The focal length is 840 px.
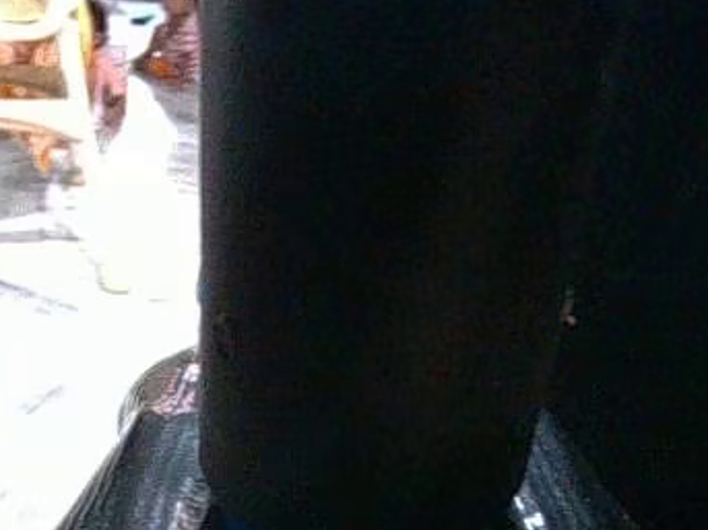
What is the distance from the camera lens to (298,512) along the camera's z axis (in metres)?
0.058

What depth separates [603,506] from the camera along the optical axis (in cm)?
6.7

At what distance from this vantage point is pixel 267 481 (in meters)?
0.059

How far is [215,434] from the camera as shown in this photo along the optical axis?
0.199ft

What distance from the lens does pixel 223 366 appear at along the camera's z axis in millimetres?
58

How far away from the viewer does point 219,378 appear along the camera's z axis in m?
0.059

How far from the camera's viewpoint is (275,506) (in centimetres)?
5.9

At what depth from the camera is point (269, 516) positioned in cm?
6.0
